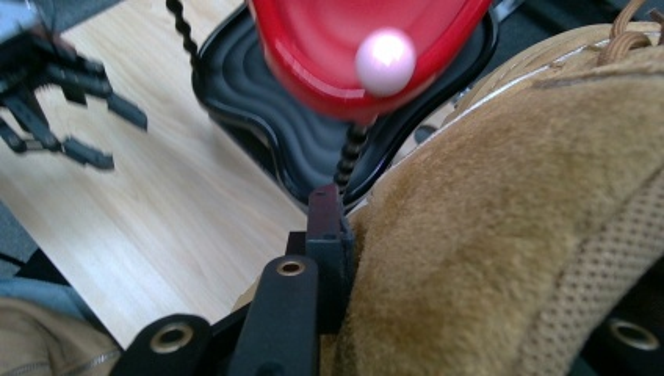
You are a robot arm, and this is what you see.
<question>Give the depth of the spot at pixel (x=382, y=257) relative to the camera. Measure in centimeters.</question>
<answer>7.7 centimeters</answer>
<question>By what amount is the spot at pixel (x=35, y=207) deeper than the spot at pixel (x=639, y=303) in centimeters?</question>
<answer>39.7 centimeters</answer>
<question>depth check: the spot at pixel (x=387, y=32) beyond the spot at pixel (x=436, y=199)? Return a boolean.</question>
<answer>true</answer>
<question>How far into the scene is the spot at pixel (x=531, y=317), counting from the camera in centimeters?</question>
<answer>5.1 centimeters</answer>
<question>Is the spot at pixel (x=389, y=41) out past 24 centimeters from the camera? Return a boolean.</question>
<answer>false</answer>
